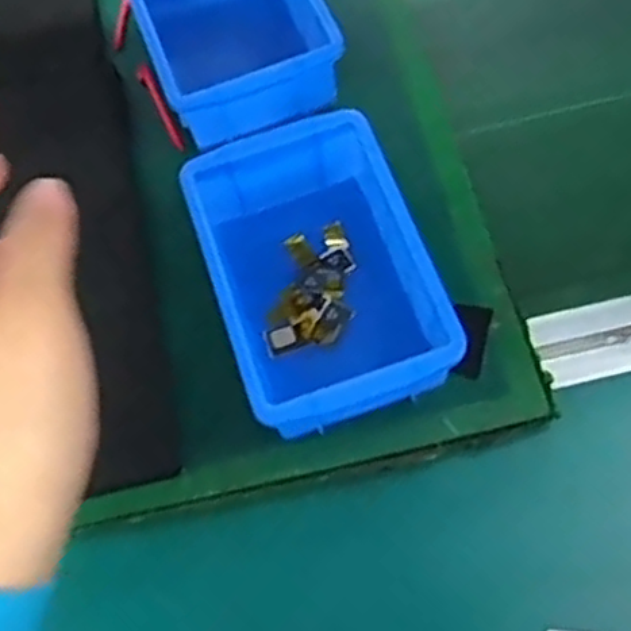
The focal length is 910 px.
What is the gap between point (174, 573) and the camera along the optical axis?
0.42 meters

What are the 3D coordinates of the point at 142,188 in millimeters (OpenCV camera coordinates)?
(-98, -72, 512)

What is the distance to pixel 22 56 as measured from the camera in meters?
0.55

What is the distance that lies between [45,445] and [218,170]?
21.2 cm

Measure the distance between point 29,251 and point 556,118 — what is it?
0.33 meters

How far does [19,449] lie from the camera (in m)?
0.28

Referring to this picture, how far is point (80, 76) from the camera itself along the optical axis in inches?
21.53

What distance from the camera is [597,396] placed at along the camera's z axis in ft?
1.46

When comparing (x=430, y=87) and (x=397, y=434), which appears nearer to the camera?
(x=397, y=434)

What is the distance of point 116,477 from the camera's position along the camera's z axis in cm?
43.4

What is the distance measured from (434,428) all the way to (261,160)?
0.16 m

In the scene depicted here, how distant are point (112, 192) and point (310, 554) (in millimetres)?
228

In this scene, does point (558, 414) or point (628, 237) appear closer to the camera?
point (558, 414)

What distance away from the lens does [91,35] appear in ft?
1.83

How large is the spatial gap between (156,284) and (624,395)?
0.24 m

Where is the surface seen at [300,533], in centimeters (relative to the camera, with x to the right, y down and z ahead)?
(-0.7, 10.2, 43.0)

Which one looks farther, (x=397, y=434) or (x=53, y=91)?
(x=53, y=91)

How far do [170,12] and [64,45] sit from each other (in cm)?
6.9

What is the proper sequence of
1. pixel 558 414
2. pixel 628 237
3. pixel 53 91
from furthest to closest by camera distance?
pixel 53 91, pixel 628 237, pixel 558 414

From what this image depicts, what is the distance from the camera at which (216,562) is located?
1.396ft

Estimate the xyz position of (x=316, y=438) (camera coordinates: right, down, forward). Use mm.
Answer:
(1, 59, 442)

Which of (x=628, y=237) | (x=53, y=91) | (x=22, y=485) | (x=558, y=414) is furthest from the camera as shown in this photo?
(x=53, y=91)

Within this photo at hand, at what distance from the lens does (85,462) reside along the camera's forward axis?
11.59 inches
